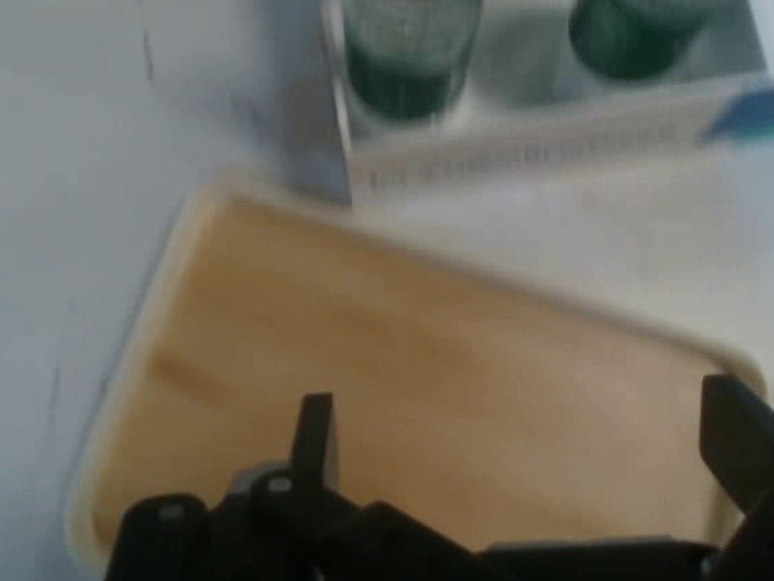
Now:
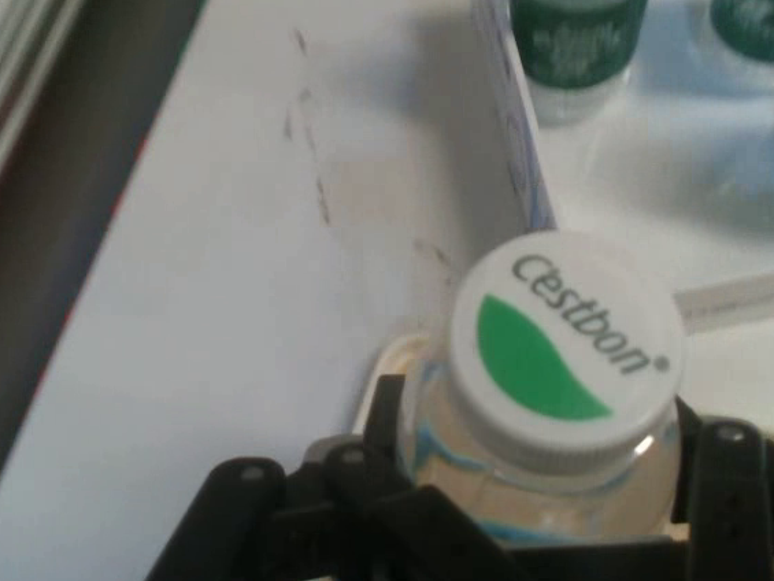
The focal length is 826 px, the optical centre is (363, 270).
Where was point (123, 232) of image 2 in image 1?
out of view
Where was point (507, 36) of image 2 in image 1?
out of view
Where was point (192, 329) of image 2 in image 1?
[16, 165]
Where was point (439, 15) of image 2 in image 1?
out of view
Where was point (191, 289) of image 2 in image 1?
[16, 128]
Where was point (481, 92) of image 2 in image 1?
out of view
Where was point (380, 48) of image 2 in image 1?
out of view
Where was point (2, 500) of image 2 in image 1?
out of view
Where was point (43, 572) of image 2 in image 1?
out of view
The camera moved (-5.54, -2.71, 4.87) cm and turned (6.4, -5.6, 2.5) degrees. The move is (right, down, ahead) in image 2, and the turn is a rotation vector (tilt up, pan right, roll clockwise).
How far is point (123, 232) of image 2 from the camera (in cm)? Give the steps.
Match in image 1: out of view, so can't triangulate
Depth by eye ≈ 43.4 cm
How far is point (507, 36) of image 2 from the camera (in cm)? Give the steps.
Match in image 1: out of view, so can't triangulate
Depth by eye ≈ 36.5 cm
